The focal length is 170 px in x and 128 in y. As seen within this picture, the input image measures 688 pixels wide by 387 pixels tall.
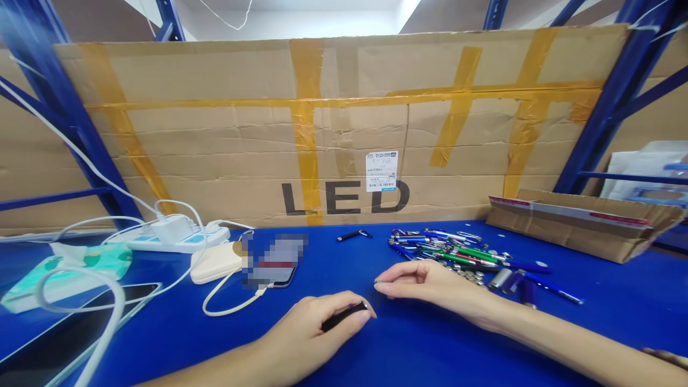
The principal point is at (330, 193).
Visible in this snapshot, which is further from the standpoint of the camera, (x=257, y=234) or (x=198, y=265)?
(x=257, y=234)

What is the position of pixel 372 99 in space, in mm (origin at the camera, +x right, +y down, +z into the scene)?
(90, -266, 361)

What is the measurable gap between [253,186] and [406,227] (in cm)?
41.5

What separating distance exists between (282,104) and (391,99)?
230mm

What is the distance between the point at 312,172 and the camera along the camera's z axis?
16.52 inches

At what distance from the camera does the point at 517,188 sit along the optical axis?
463mm

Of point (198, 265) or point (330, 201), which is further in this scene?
point (330, 201)

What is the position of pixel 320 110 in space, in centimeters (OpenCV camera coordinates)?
(-2.1, -23.7, 36.2)

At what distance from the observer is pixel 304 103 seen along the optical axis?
358 mm

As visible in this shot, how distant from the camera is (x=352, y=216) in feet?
1.552

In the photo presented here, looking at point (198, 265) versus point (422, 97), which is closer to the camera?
point (198, 265)

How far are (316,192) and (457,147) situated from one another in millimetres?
366

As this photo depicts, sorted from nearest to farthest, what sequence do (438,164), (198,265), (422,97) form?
(198,265), (422,97), (438,164)

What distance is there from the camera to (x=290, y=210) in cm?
46.3

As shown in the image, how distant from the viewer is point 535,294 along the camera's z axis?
0.745ft

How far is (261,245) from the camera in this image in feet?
1.229

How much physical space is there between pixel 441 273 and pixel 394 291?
2.56 inches

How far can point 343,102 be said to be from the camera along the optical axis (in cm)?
36.0

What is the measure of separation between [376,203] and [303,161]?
240 millimetres

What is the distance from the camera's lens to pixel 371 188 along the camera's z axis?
1.434ft

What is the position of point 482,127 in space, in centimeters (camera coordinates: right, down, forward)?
(34.0, -19.7, 37.7)

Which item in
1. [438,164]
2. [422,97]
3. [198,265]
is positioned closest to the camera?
[198,265]

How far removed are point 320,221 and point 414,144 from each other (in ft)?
1.134
